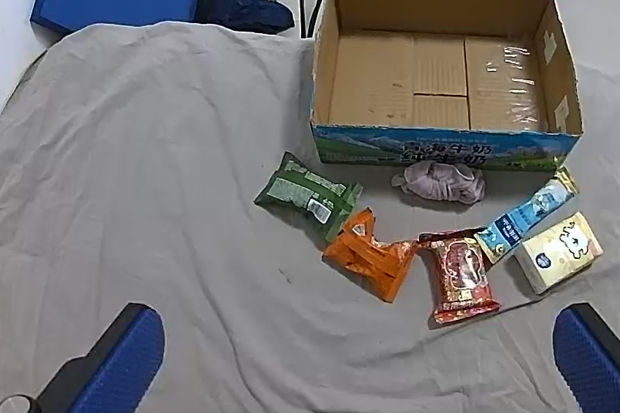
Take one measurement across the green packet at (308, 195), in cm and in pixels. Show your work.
True size ≈ 11.3 cm
Opposite edges: (272, 175), (347, 218)
Apparent size = sqrt((347 - 272)^2 + (218 - 175)^2) = 86 px
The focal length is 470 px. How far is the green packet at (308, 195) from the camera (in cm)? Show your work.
Distance = focal length * true size / apparent size = 470 * 11.3 / 86 = 61.8 cm
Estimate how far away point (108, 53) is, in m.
0.73
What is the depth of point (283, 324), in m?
0.53
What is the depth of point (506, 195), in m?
0.59
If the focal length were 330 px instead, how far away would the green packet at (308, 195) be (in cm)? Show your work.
Distance = focal length * true size / apparent size = 330 * 11.3 / 86 = 43.4 cm
